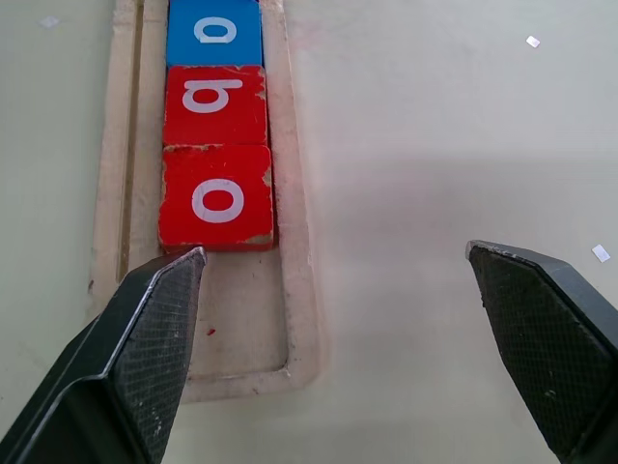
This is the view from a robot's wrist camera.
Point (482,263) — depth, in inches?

3.6 in

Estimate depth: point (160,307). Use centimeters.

7.0 cm

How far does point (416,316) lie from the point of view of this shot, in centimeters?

10.0 cm

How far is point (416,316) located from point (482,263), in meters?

0.022 m

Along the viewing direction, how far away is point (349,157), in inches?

4.6 in

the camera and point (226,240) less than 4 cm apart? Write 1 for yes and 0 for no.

0

